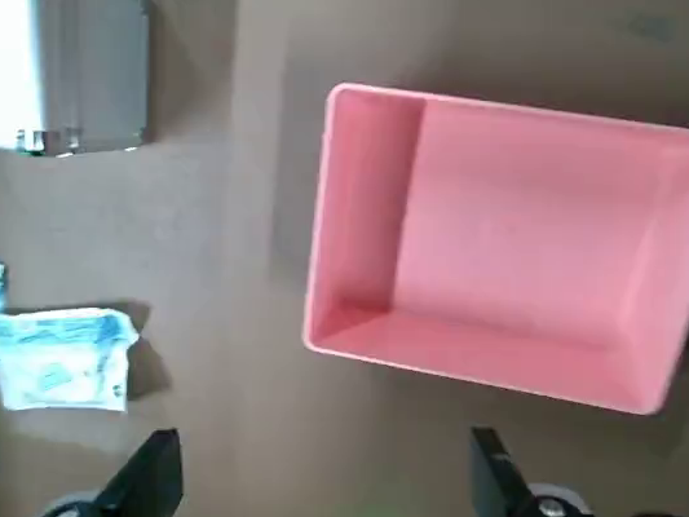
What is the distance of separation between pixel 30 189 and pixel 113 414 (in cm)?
30.8

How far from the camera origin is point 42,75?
39.8cm

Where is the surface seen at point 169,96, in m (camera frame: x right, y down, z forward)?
(-0.186, -0.173, 0.537)

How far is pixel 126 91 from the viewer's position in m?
0.501

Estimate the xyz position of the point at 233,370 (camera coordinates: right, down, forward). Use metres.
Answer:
(-0.136, 0.138, 0.619)

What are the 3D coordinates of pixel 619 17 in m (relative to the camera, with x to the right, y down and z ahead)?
(0.246, -0.215, 0.437)

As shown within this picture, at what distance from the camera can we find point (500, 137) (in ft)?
1.580

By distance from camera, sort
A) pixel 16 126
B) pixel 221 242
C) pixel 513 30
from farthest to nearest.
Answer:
1. pixel 221 242
2. pixel 513 30
3. pixel 16 126

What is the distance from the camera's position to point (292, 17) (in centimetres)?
49.1

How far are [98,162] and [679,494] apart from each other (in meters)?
0.757

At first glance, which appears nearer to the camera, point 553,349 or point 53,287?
point 553,349

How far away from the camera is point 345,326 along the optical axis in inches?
20.12

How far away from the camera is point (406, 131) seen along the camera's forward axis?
1.628ft

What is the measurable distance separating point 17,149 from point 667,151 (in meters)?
0.572

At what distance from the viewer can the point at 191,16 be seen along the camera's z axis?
1.673 ft

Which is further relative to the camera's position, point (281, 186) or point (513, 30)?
point (281, 186)

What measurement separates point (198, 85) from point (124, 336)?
31.8 cm

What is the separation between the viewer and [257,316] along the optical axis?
1.936 feet

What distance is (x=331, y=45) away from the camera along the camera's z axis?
0.492 metres

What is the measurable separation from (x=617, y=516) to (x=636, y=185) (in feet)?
1.269

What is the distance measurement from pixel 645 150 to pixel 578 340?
20.1 centimetres

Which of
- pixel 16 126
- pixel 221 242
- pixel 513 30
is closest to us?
pixel 16 126
